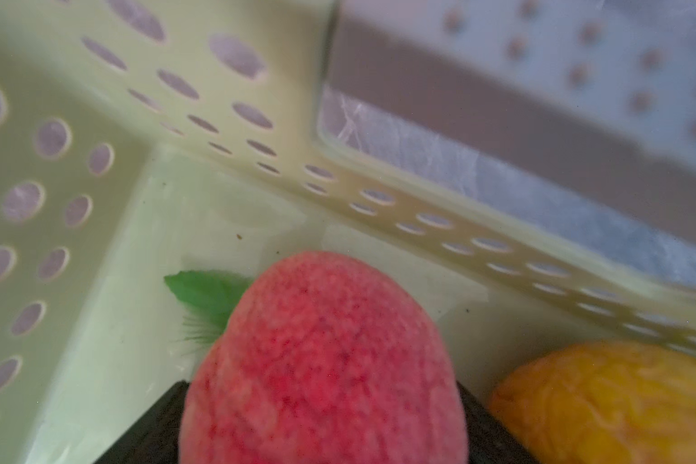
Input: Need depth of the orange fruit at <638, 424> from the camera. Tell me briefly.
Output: Its depth is about 6.0 centimetres.
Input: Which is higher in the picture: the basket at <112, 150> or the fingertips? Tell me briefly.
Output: In the picture, the basket at <112, 150> appears higher than the fingertips.
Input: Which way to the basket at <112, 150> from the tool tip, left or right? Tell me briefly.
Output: Hmm, left.
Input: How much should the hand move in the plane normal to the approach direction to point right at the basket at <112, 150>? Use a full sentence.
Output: Move the gripper 5.9 centimetres to the left and 6.7 centimetres up.
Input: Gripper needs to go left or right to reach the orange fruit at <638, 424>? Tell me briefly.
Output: Hmm, right.
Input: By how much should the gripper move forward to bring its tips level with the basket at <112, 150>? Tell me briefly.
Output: Still 2.4 centimetres.
